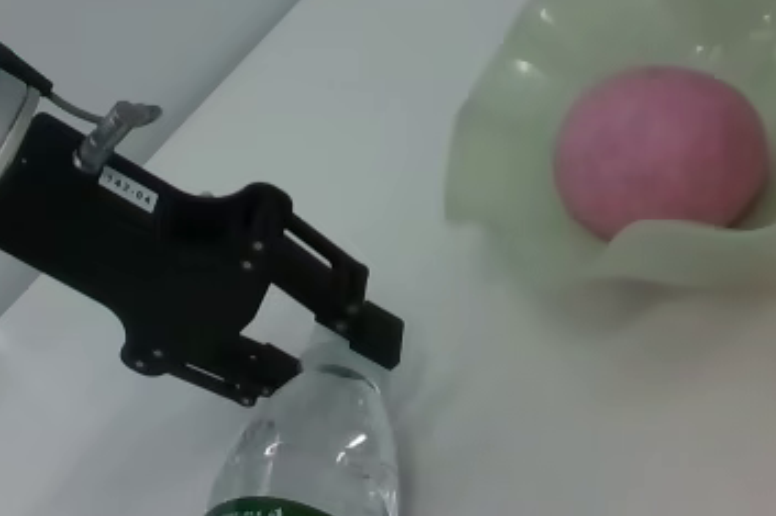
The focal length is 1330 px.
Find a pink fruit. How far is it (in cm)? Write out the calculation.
Position in the image: (660, 141)
Edges: (555, 161), (763, 137)
Apparent size = √((763 − 555)² + (161 − 137)²) = 209 px
Physical size ≈ 6.5 cm
Depth = focal length × physical size / apparent size = 1330 × 6.5 / 209 = 41.4 cm
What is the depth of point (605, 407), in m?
0.419
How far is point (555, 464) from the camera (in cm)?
41.6
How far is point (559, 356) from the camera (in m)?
0.452
